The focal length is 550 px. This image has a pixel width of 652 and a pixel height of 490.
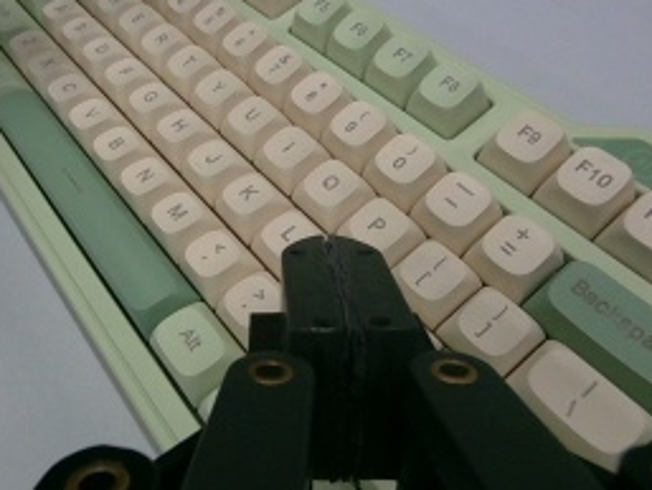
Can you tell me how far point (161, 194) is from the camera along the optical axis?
0.160 meters

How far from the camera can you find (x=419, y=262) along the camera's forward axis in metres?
0.140

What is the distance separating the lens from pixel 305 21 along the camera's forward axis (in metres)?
0.188

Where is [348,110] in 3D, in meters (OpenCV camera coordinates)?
(0.006, -0.040, 0.165)

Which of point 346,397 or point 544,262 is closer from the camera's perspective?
point 346,397

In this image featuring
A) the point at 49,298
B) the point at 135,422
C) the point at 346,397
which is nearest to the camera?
the point at 346,397

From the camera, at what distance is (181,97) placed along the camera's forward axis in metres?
0.189

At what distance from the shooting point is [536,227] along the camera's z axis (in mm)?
138

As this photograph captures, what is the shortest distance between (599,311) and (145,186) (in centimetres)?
12.3

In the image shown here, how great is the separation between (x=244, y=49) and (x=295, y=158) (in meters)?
0.052

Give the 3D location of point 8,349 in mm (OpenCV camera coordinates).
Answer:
(-101, 33, 166)

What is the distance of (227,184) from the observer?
0.161m

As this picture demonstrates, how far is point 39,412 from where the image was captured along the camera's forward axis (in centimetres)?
15.5

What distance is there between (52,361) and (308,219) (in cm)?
9.1

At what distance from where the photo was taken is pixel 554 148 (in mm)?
147

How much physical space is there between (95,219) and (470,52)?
160 mm

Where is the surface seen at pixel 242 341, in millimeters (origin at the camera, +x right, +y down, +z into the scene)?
(-21, 24, 136)

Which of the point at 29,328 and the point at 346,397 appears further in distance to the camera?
the point at 29,328

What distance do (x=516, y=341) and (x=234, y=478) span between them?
0.298ft

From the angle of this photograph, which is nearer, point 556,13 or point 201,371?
point 201,371

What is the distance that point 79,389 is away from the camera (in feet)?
0.517

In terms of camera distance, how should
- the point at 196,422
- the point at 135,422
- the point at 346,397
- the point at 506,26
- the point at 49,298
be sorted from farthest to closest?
the point at 506,26 > the point at 49,298 > the point at 135,422 > the point at 196,422 > the point at 346,397

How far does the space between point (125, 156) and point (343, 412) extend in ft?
0.411
